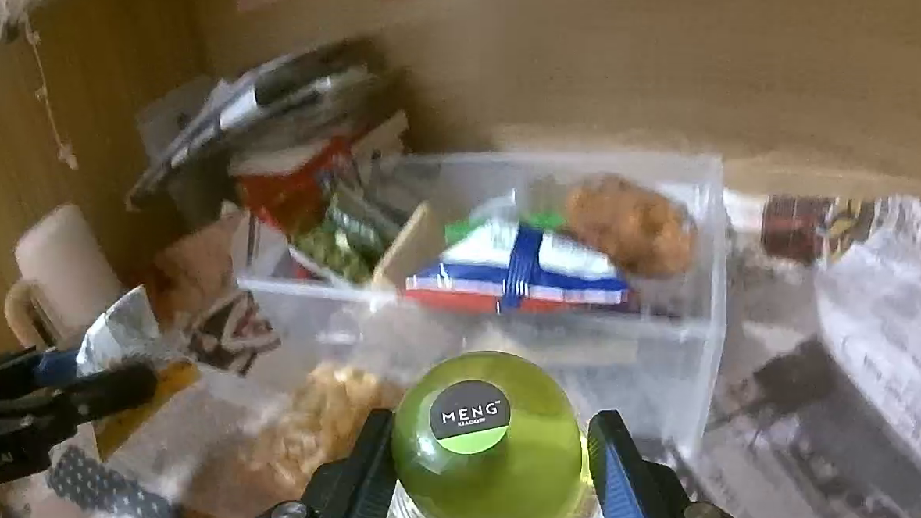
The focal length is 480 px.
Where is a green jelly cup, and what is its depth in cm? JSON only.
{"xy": [490, 452], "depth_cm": 8.9}
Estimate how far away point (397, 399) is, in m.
0.215
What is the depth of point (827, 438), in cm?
18.2
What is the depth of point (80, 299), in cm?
30.6
